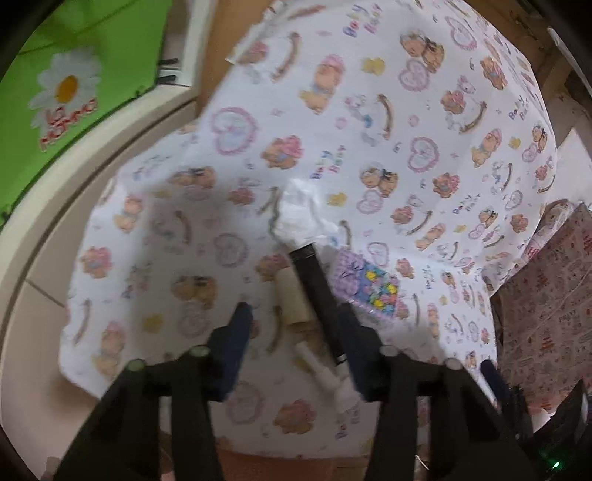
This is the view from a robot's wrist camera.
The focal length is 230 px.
* **pixel (412,165) distance from lens:** 181 millimetres
* **which farther pixel (282,201) or pixel (278,441):** Pixel (282,201)
* **3D distance between pixel (282,201) and pixel (274,54):** 125 millimetres
* **camera-to-pixel (410,86) distance:** 128 millimetres
